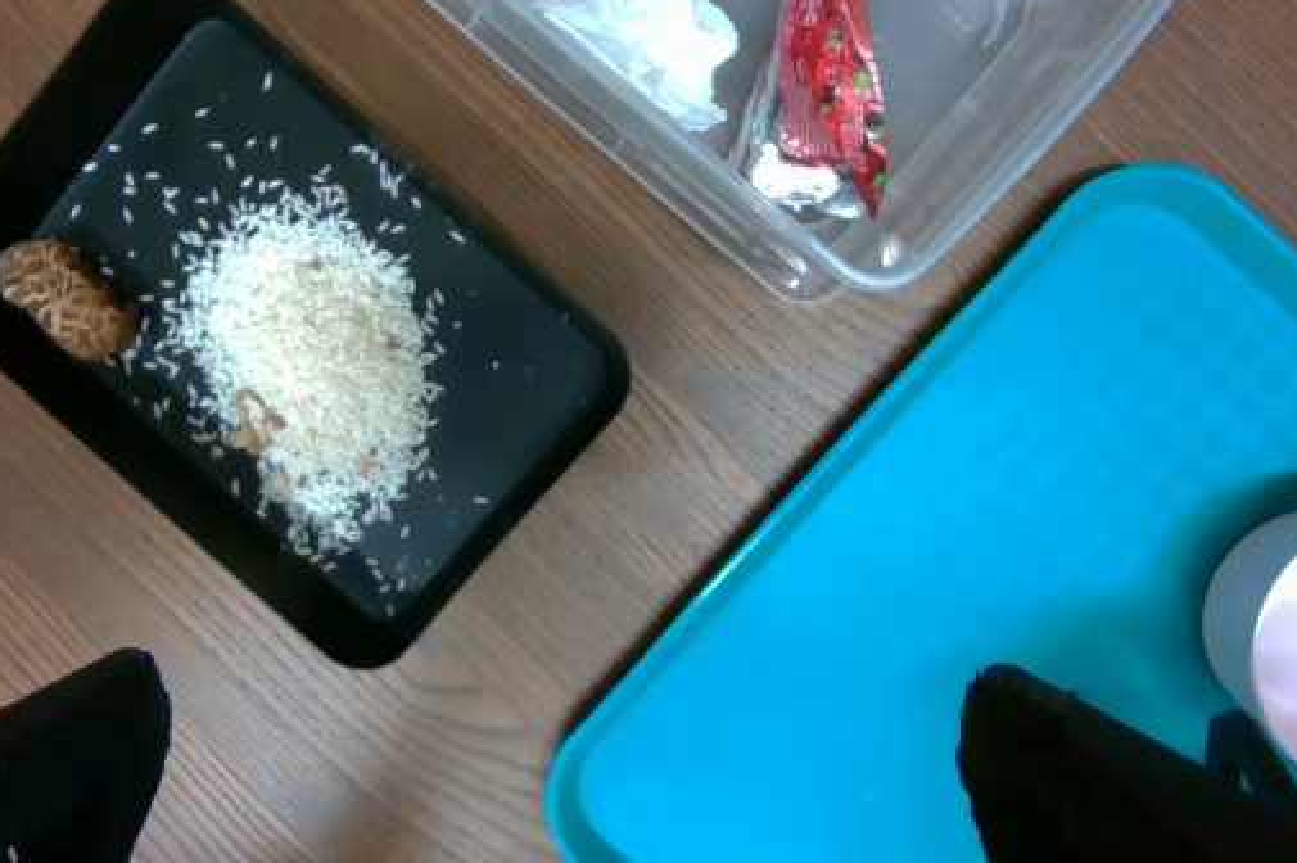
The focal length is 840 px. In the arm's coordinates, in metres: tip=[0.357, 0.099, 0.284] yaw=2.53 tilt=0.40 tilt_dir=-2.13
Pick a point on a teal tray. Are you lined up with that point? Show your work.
Teal tray: pixel (1139, 404)
Going straight down, the gripper lands at: (582, 440)
Gap right in the picture ≈ 0.251 m
Gap up in the picture ≈ 0.018 m
Picture right, in the arm's axes = (cos(yaw), sin(yaw)) = (cos(2.53), sin(2.53)) = (-0.819, 0.574)
Picture up, in the arm's axes = (-sin(yaw), cos(yaw)) = (-0.574, -0.819)
Move = gap right × picture right + gap up × picture up = 0.251 × (-0.819, 0.574) + 0.018 × (-0.574, -0.819) = (-0.216, 0.129) m
New position = tip + move = (0.357, 0.099) + (-0.216, 0.129) = (0.141, 0.228) m
Length of the move = √((-0.216)² + 0.129²) = 0.252 m
Lined up (within 0.02 m)? 0.252 ≥ 0.02, so no
